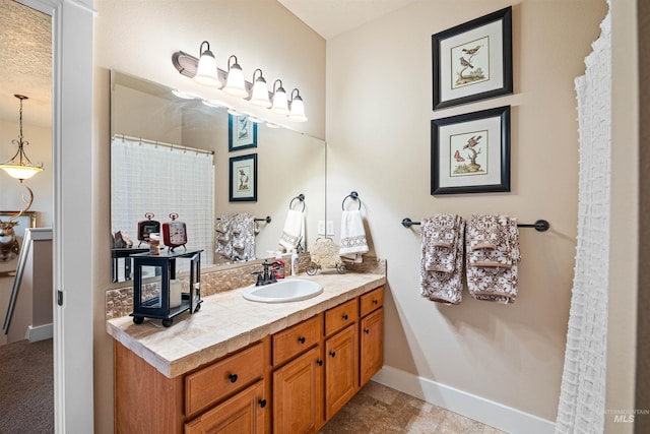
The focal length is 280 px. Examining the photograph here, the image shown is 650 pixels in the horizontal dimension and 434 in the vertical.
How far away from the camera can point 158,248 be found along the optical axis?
1.27m

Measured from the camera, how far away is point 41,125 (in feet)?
11.6

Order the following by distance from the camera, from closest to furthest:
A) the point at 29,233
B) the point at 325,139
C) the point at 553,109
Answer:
1. the point at 553,109
2. the point at 325,139
3. the point at 29,233

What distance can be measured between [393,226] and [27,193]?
14.4ft

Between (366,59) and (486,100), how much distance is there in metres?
1.01

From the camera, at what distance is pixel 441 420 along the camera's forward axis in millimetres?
1817

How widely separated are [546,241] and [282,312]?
1.52 meters

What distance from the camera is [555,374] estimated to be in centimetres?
159

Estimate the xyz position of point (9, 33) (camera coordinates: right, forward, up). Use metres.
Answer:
(-2.01, 1.80, 1.17)

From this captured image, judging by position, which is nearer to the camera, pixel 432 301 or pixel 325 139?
pixel 432 301

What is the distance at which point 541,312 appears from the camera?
1.63 metres

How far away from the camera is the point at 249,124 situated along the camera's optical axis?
1.91 m

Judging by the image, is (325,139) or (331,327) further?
(325,139)

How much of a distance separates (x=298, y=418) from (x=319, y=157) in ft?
6.10

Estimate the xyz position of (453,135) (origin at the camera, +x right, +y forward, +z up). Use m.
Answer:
(0.86, 1.88, 0.54)

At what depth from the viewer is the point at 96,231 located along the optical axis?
124 centimetres

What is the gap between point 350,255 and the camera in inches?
87.4

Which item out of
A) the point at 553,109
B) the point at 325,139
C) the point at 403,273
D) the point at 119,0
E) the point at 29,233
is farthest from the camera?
the point at 29,233

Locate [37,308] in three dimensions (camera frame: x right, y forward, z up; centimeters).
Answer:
(-303, 297, -96)

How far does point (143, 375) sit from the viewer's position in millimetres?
1084

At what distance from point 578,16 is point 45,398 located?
4.12m

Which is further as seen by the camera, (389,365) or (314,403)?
(389,365)

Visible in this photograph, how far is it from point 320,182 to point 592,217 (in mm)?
1817
